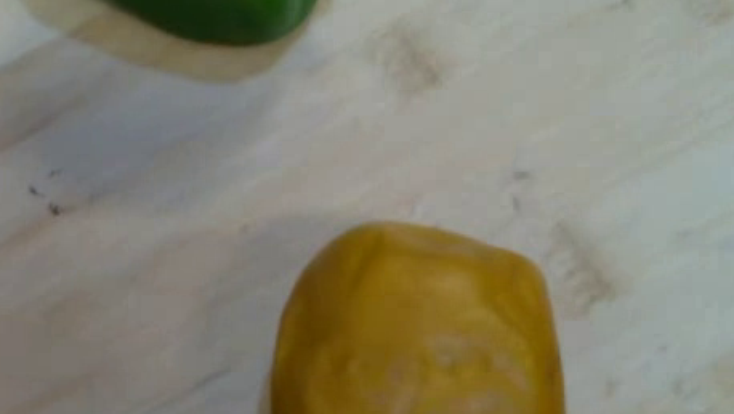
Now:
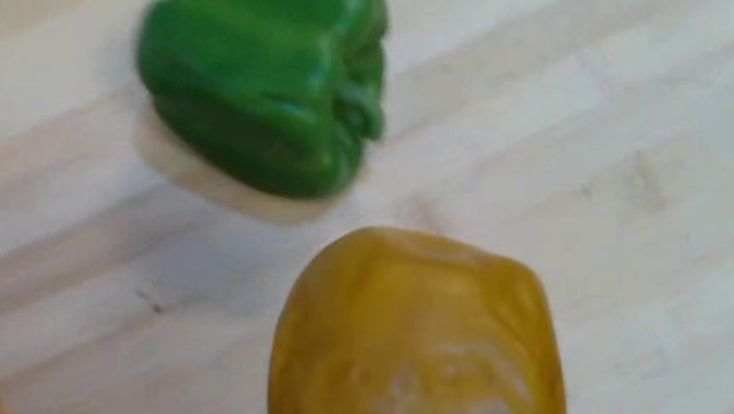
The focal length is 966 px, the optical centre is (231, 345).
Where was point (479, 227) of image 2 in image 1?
[488, 63]
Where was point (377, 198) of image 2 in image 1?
[344, 35]
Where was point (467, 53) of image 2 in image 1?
out of view
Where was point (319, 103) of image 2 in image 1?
out of view
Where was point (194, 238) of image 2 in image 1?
[100, 110]
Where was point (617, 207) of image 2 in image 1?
[677, 21]
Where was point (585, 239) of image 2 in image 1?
[636, 68]
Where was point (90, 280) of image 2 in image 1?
out of view
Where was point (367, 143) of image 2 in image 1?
out of view
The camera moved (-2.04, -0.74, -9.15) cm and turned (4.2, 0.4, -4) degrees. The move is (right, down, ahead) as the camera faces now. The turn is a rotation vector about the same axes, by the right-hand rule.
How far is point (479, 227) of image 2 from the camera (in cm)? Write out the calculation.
In image 1: (488, 63)
Lens distortion: small
Corrected for the turn = (488, 63) rotated by (-4.2, -0.4, 4) degrees = (493, 157)
Parallax in y = 157 - 227 = -70 px
Pixels from centre = 157 - 345 = -188 px
Depth = (focal length * move down - pixels from centre * move ahead) / parallax = (966 * (-0.74) - (-188) * (-9.15)) / (-70) = (-714.84 - 1720.2) / (-70) = -2435.04 / (-70) = 34.8 cm
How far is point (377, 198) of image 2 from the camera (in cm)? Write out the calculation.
In image 1: (344, 35)
Lens distortion: small
Corrected for the turn = (344, 35) rotated by (-4.2, -0.4, 4) degrees = (353, 120)
Parallax in y = 120 - 198 = -78 px
Pixels from centre = 120 - 345 = -225 px
Depth = (focal length * move down - pixels from centre * move ahead) / parallax = (966 * (-0.74) - (-225) * (-9.15)) / (-78) = (-714.84 - 2058.75) / (-78) = -2773.59 / (-78) = 35.6 cm
